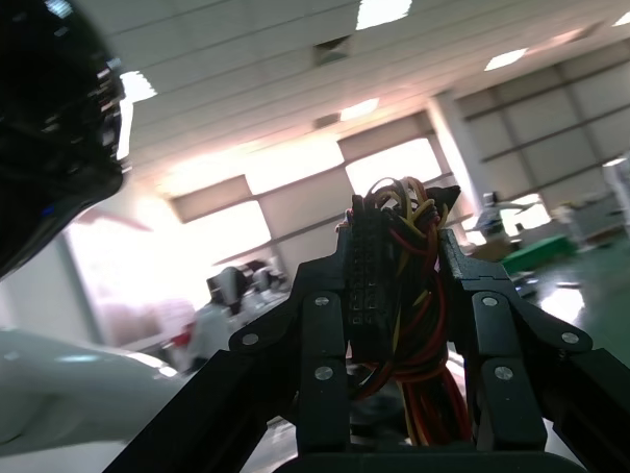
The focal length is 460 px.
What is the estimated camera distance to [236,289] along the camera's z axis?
241.1 centimetres

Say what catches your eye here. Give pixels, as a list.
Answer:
- wires [404,295]

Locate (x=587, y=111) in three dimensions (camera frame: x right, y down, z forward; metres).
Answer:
(4.674, -2.141, 7.284)

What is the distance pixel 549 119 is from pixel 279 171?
465.7cm

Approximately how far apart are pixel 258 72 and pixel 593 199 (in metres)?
5.71

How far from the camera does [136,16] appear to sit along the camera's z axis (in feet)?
11.70

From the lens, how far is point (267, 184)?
7620mm

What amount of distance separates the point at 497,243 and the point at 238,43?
3.90 metres

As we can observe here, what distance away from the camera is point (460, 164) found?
288.94 inches

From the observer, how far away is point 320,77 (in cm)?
525.7

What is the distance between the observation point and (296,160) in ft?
25.00

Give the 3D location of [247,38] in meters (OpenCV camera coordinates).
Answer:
(-0.596, -1.783, 4.167)

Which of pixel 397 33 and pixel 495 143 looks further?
pixel 495 143

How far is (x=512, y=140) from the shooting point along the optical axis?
24.050ft

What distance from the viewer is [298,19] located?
410.3cm

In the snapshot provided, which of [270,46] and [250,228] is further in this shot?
[250,228]

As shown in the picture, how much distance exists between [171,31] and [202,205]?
3969 mm

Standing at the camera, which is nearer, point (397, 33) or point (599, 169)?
point (397, 33)
